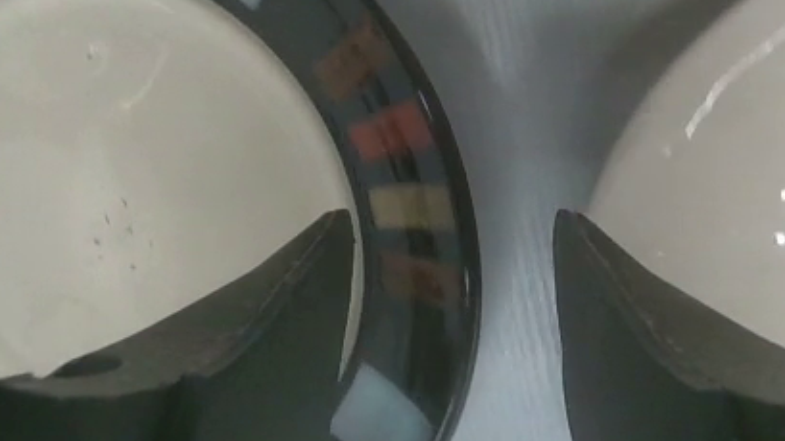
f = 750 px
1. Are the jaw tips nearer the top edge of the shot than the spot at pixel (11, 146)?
No.
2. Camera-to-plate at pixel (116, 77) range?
Around 20.8 centimeters.
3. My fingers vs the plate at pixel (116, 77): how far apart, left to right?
9.5 centimeters to the left.
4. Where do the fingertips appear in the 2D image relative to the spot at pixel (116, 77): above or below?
Below.
